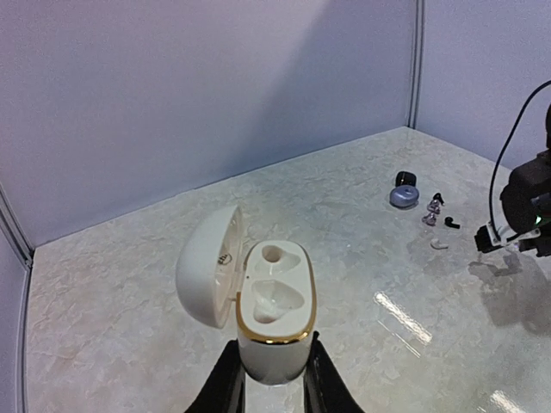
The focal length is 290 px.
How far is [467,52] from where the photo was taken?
675 millimetres

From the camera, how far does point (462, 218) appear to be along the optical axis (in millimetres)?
472

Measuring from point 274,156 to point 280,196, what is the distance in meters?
0.174

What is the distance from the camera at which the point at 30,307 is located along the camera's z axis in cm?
33.0

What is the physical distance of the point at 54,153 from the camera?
0.436 m

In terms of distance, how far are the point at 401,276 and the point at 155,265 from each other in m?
0.362

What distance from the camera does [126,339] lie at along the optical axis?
1.002ft

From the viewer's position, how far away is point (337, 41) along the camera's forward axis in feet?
2.152

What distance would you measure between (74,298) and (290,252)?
1.354 ft

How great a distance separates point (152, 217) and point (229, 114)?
0.265 metres

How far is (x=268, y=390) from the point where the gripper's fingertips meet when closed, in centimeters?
21.5

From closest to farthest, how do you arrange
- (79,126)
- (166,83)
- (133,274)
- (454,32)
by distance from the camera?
(133,274) < (79,126) < (166,83) < (454,32)

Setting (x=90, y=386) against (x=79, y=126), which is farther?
(x=79, y=126)

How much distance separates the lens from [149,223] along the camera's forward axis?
0.513 metres

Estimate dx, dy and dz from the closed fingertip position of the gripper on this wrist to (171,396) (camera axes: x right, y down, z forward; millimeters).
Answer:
(-106, 150, 156)

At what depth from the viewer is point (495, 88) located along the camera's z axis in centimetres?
64.2

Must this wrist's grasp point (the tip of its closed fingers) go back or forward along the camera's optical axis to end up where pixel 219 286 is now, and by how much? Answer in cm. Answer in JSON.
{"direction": "back", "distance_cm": 2.0}

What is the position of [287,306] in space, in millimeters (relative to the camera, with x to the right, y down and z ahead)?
(4, 31, 82)

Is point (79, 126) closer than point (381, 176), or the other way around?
point (79, 126)

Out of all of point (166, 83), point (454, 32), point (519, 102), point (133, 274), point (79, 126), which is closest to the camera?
point (133, 274)

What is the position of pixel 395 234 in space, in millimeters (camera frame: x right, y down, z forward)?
(201, 53, 452)

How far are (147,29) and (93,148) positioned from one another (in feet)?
0.793

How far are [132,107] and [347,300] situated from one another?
0.486 metres

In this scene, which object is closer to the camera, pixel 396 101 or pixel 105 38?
pixel 105 38

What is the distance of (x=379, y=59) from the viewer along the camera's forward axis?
754 millimetres

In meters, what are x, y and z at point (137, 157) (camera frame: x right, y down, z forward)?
(-0.268, -0.088, 0.533)

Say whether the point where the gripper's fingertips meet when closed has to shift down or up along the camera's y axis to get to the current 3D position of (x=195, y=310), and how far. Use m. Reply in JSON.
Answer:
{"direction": "up", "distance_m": 0.025}
